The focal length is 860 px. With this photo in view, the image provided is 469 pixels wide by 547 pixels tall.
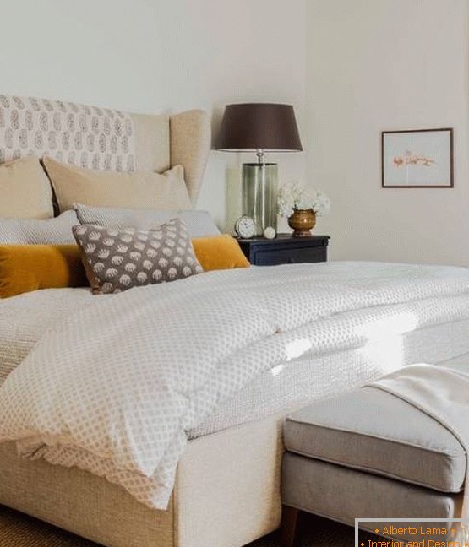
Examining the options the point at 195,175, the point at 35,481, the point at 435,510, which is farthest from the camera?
the point at 195,175

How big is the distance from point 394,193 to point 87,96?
2140 millimetres

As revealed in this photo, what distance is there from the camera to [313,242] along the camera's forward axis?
5.05 meters

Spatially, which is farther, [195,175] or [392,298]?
[195,175]

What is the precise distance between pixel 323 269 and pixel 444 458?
1369 millimetres

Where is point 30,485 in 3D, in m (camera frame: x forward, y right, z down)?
(2.35, -0.56, 0.58)

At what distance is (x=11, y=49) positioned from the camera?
3884mm

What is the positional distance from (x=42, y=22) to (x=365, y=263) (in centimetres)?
190

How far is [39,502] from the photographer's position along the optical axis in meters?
2.33

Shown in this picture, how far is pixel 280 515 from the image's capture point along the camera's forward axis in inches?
91.0

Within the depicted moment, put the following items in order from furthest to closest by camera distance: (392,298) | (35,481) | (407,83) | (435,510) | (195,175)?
(407,83) → (195,175) → (392,298) → (35,481) → (435,510)

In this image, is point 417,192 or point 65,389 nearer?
point 65,389

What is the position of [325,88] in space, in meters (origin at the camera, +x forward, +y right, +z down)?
(5.68, 0.60, -1.23)

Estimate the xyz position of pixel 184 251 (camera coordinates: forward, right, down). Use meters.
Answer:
(3.23, -0.19, -0.08)

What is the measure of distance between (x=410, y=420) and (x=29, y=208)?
2012mm

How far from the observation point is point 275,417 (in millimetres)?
2271

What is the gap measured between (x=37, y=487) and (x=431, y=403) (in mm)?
1071

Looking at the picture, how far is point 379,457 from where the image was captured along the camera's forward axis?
80.9 inches

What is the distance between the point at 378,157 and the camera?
18.0 ft

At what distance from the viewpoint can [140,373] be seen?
1965mm

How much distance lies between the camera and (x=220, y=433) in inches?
82.9

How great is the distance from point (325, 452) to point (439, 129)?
348 centimetres

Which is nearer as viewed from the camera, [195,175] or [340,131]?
[195,175]
